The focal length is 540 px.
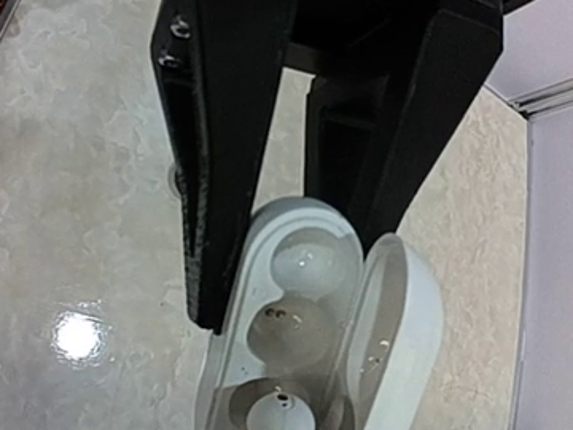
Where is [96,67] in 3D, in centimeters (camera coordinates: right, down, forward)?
(-15.6, -12.0, 41.7)

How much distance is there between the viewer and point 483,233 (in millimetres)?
678

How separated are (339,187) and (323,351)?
0.051 m

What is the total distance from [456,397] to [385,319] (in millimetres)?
578

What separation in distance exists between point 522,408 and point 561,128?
0.431 m

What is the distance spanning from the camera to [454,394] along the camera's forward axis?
60.4 cm

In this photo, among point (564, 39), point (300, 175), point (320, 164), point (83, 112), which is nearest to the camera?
point (320, 164)

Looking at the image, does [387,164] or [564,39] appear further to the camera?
[564,39]

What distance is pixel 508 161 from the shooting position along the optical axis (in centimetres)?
74.5

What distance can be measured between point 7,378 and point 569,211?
736 mm

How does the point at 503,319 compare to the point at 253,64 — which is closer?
the point at 253,64

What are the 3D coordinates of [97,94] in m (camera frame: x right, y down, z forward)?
(-0.153, -0.097, 0.416)

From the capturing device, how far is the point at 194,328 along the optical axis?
1.424ft

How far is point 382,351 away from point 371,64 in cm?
6.7

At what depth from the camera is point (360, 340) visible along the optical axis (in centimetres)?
10.0

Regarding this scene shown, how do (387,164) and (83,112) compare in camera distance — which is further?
(83,112)

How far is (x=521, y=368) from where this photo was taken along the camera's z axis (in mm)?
701

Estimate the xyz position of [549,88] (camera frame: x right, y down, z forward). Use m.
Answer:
(0.424, -0.199, 0.787)

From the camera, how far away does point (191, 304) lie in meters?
0.113

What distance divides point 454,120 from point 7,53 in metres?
0.382

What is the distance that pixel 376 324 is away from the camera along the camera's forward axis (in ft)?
0.318

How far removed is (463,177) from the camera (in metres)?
0.673

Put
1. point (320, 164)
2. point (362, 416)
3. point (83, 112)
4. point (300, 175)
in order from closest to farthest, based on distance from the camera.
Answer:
1. point (362, 416)
2. point (320, 164)
3. point (83, 112)
4. point (300, 175)
